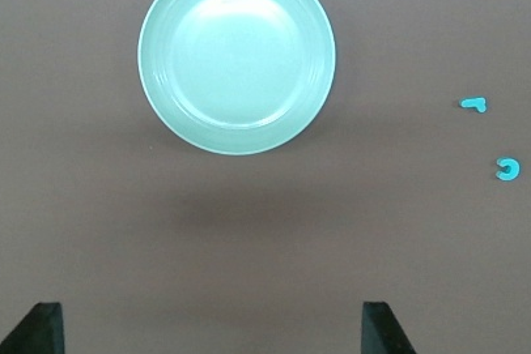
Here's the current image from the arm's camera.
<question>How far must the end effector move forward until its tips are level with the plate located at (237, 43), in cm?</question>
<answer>37.0</answer>
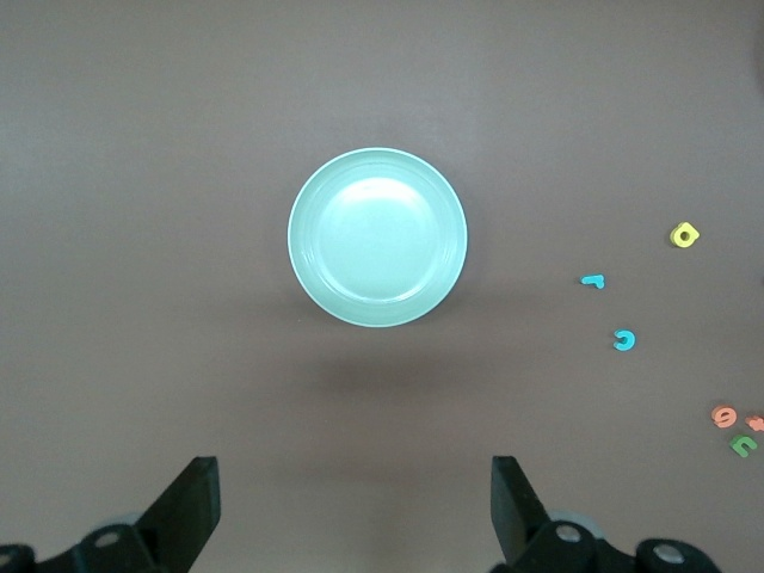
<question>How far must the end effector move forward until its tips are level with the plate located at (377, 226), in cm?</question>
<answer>37.1</answer>
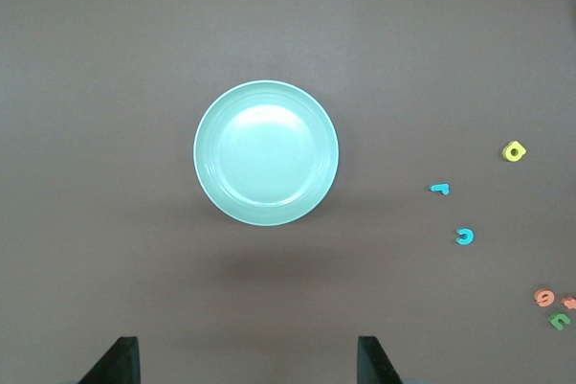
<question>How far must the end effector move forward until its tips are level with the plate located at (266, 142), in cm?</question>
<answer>36.8</answer>
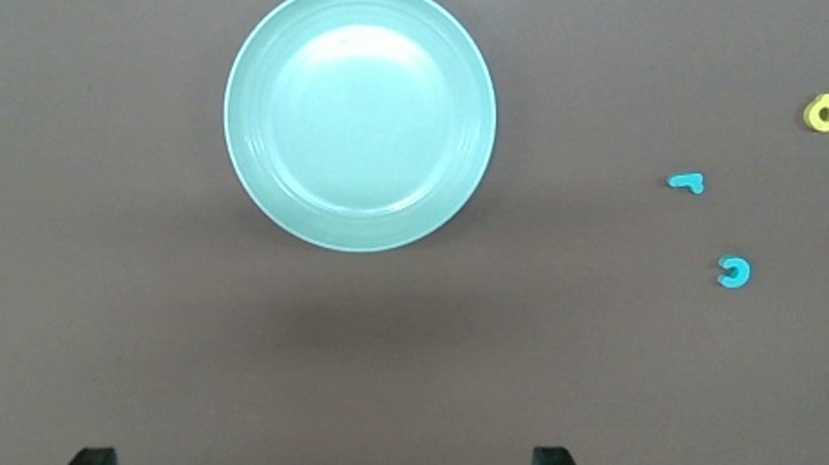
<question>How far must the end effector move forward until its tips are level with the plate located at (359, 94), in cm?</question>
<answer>37.2</answer>
